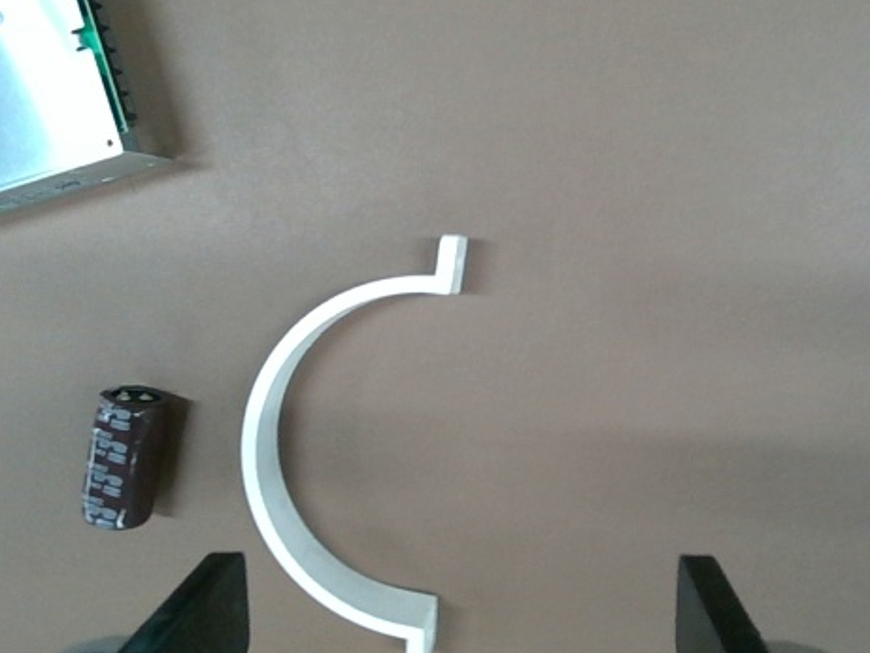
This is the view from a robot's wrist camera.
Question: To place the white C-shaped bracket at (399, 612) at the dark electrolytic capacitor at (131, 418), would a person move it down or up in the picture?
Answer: up

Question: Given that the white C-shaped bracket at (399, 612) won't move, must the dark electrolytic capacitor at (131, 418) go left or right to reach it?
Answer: right

